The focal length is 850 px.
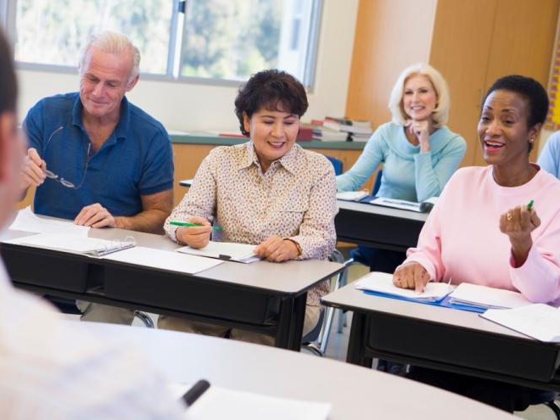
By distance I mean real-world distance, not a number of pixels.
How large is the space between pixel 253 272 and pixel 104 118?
1.05 metres

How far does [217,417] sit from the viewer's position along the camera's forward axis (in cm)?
127

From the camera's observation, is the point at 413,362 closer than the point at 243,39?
Yes

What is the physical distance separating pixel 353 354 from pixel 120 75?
144cm

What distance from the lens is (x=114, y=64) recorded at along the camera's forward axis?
3.05m

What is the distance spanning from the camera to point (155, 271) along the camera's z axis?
92.4 inches

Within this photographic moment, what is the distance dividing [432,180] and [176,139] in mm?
1737

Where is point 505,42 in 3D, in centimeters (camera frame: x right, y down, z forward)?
(175, -130, 662)

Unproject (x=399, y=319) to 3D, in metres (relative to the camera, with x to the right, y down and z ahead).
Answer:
(0.30, 0.27, 2.13)

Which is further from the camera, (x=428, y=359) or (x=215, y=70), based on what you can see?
(x=215, y=70)

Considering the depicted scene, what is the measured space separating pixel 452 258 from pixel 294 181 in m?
0.59

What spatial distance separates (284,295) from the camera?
2211 mm

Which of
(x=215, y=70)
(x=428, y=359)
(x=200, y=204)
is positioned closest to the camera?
(x=428, y=359)

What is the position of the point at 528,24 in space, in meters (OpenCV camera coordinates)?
(1.96, -1.46, 6.72)

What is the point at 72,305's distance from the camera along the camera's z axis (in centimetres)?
299

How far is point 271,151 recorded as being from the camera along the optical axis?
9.43 ft

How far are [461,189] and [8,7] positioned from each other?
10.00 ft

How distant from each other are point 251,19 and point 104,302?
3.95 meters

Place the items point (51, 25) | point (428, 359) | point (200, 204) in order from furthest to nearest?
point (51, 25), point (200, 204), point (428, 359)

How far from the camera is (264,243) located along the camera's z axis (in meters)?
2.61

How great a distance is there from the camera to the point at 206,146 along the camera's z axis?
5386 mm

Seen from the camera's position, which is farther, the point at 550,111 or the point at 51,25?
the point at 550,111

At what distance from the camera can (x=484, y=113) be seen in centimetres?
275
